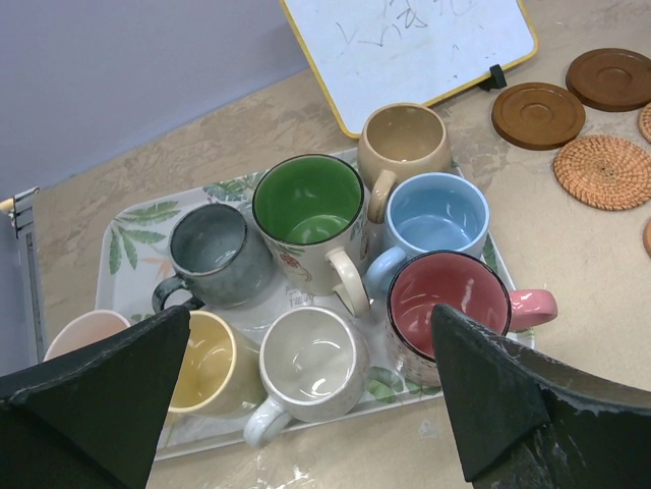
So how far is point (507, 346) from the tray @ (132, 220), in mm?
Roughly 518 mm.
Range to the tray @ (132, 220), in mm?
Roughly 515 mm.
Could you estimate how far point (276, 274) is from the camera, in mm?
Roughly 446 mm.
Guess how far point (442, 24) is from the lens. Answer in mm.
Roughly 512 mm.
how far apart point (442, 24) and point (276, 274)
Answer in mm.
Roughly 388 mm.
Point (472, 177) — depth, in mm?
Roughly 479 mm.
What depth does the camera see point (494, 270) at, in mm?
Roughly 411 mm.
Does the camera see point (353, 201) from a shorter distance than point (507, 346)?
No.
